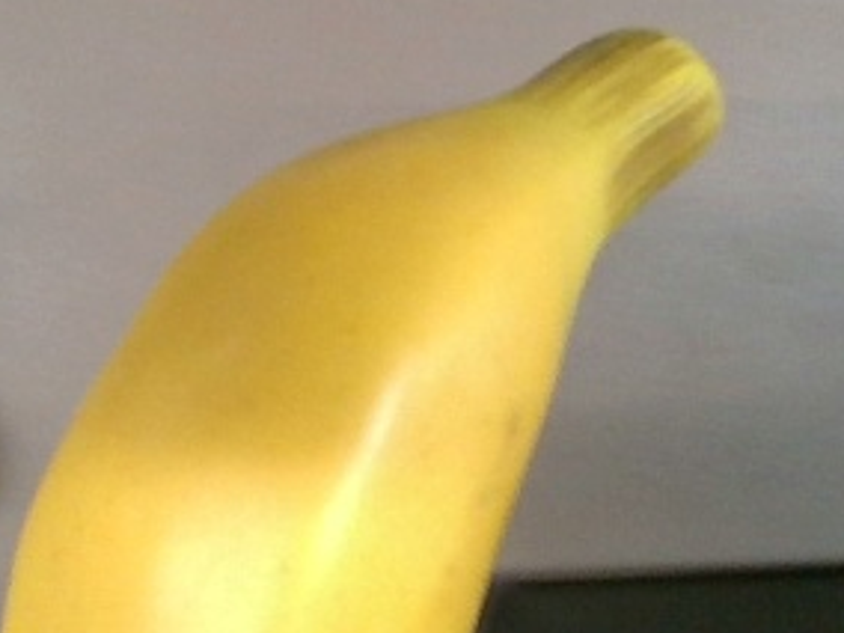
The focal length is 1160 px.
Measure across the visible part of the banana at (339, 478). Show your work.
Actual size ≈ 4.0 cm
Endpoints: (99, 377), (498, 546)
Apparent size = √((498 − 99)² + (546 − 377)²) = 433 px
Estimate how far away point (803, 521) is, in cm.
37.7
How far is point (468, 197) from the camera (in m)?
0.11
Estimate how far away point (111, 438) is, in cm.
10.4
